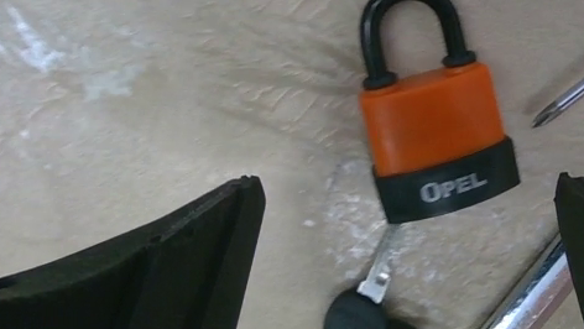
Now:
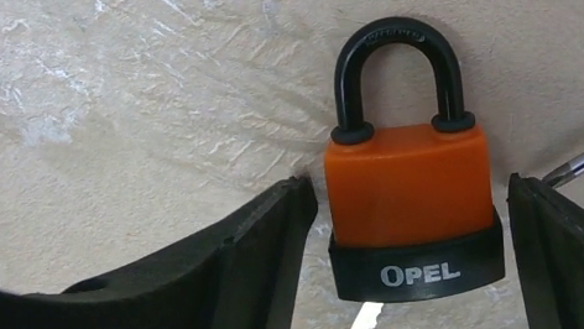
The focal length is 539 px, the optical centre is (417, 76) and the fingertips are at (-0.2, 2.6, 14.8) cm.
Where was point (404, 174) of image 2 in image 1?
[426, 99]
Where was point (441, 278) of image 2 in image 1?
[471, 187]
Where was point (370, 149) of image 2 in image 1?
[393, 88]
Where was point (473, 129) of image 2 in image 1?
[475, 62]
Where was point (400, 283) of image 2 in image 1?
[437, 198]
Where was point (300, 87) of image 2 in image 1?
[330, 38]
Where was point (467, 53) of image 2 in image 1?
[466, 5]
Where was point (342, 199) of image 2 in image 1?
[374, 132]
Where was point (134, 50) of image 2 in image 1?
[190, 8]
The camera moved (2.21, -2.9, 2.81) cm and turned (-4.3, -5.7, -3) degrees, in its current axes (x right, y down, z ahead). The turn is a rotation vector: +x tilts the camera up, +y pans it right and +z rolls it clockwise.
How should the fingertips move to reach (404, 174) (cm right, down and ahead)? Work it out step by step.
In image 1: (426, 99)
Lens distortion: small
Corrected for the turn = (426, 99) rotated by (4.3, 5.7, 3) degrees = (480, 60)
Disparity in y = 60 - 174 = -114 px
Pixels from centre = 60 - 76 = -16 px
Depth = (focal length * move down - pixels from centre * move ahead) / disparity = (539 * (-2.9) - (-16) * 2.81) / (-114) = (-1563.1 - (-44.96)) / (-114) = -1518.14 / (-114) = 13.3 cm
Right of the camera = (x - centre x) * depth / focal length = (404 - 417) * 13.3 / 539 = -0.3 cm
Down from the camera = (y - centre y) * depth / focal length = (174 - 76) * 13.3 / 539 = 2.4 cm
From the fingertips = (right, down, depth) - fingertips = (-0.3, 2.4, 13.3) - (-0.2, 2.6, 14.8) = (-0.1, -0.2, -1.5) cm
Between the fingers? maybe
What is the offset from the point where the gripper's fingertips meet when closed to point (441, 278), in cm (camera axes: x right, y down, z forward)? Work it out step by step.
In image 1: (471, 187)
Lens distortion: small
Corrected for the turn = (471, 187) rotated by (4.3, 5.7, 3) degrees = (520, 151)
Disparity in y = 151 - 278 = -127 px
Pixels from centre = 151 - 76 = 75 px
Depth = (focal length * move down - pixels from centre * move ahead) / disparity = (539 * (-2.9) - 75 * 2.81) / (-127) = (-1563.1 - 210.75) / (-127) = -1773.85 / (-127) = 14.0 cm
Right of the camera = (x - centre x) * depth / focal length = (441 - 417) * 14.0 / 539 = 0.6 cm
Down from the camera = (y - centre y) * depth / focal length = (278 - 76) * 14.0 / 539 = 5.2 cm
From the fingertips = (right, down, depth) - fingertips = (0.6, 5.2, 14.0) - (-0.2, 2.6, 14.8) = (0.8, 2.6, -0.8) cm
Between the fingers? maybe
